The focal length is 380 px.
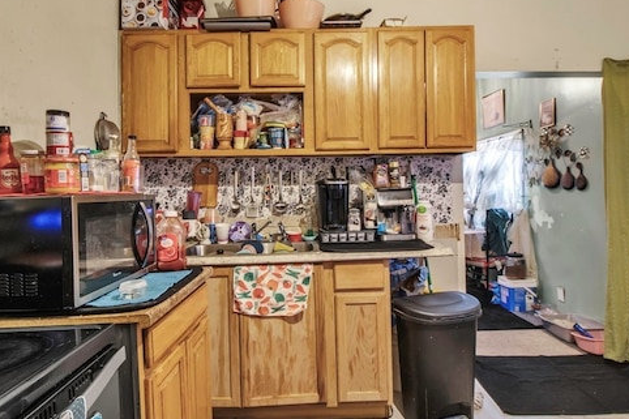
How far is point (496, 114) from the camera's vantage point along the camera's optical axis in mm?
4491

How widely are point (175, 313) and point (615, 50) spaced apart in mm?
3391

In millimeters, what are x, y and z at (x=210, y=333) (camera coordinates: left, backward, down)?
(583, -2093, 686)

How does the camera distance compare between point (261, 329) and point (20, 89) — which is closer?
point (20, 89)

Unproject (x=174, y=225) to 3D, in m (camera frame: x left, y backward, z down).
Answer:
(0.64, -1.69, 0.07)

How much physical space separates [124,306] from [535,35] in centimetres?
311

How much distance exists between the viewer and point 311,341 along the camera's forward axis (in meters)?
2.14

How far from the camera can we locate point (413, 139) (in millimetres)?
2401

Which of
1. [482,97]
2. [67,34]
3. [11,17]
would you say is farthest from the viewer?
[482,97]

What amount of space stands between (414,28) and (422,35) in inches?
2.7

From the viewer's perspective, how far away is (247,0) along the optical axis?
228 cm

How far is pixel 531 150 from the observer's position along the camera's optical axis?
153 inches

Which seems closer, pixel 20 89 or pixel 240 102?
pixel 20 89

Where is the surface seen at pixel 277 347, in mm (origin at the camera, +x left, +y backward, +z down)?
(215, -2124, 766)

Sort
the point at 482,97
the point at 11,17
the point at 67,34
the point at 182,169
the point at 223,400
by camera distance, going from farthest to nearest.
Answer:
the point at 482,97 → the point at 182,169 → the point at 223,400 → the point at 67,34 → the point at 11,17

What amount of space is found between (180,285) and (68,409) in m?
0.64

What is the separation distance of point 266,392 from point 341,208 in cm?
114

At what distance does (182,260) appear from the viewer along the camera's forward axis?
5.52 ft

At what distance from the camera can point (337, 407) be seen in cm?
222

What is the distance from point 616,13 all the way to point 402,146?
1938 millimetres

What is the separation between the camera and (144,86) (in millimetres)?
2254

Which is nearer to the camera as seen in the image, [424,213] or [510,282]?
[424,213]

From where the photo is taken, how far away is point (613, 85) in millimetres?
2756
